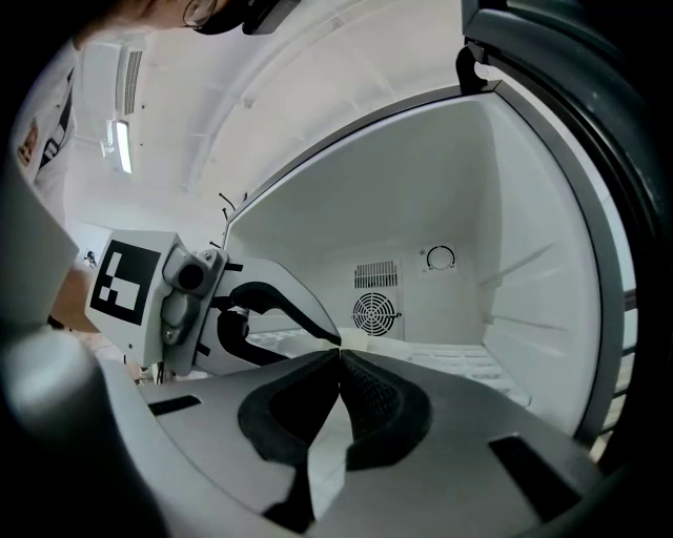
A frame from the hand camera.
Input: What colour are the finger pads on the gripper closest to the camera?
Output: Black
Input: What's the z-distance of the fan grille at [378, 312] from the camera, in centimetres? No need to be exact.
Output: 30 cm.
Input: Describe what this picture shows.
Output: A wide-angle view past gripper jaws shows a second gripper with a black-and-white marker reaching into an open, pale box-like compartment with vents on its back wall, while a person is partly visible at the upper left.
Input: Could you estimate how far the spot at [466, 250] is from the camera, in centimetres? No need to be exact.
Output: 22 cm.
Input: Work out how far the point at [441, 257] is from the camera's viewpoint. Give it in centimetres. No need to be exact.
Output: 24 cm.
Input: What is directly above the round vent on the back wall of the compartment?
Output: A rectangular slotted vent
